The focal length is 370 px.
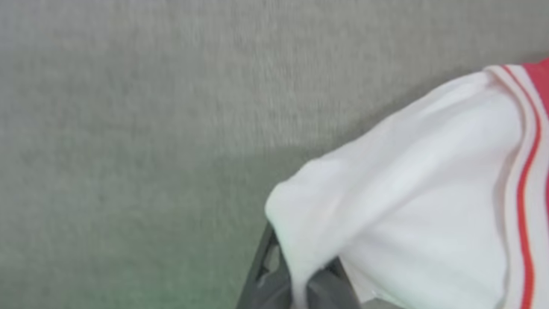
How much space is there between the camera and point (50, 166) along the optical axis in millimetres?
145

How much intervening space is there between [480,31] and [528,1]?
3.9cm

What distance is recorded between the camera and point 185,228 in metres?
0.14

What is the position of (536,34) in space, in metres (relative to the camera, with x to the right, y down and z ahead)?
(0.134, -0.062, 0.178)

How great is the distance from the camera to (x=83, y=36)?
0.16 meters

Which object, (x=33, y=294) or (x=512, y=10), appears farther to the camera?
(x=512, y=10)

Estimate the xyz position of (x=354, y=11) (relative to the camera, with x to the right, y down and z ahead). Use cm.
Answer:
(3.8, -6.9, 17.5)

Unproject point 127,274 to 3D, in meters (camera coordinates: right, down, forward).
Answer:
(-0.054, 0.044, 0.135)

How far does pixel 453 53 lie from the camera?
0.561ft

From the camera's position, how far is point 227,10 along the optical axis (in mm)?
171

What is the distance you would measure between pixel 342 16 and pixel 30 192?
0.15 m

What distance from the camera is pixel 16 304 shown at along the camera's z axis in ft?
0.43

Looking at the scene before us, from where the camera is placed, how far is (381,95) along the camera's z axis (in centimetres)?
16.1

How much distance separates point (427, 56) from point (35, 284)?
188 millimetres

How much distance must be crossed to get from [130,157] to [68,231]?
3.5 centimetres

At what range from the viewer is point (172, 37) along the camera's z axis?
16.5 centimetres

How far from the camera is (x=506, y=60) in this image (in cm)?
17.2

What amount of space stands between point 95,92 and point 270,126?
7.4 centimetres
